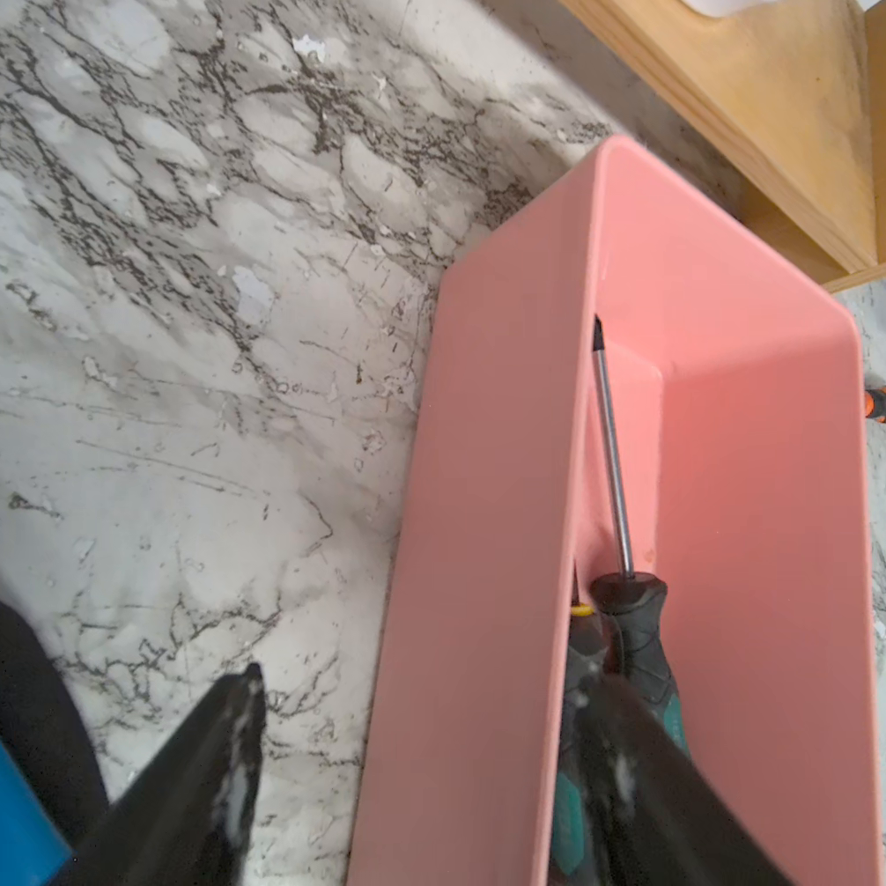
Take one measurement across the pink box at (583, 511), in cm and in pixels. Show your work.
Actual span ≈ 16.4 cm
Endpoints: (404, 511), (865, 511)
Span in pixels = 865 - 404 = 461 px
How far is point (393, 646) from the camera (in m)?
0.19
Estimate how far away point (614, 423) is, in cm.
25.9
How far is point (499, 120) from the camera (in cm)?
26.1
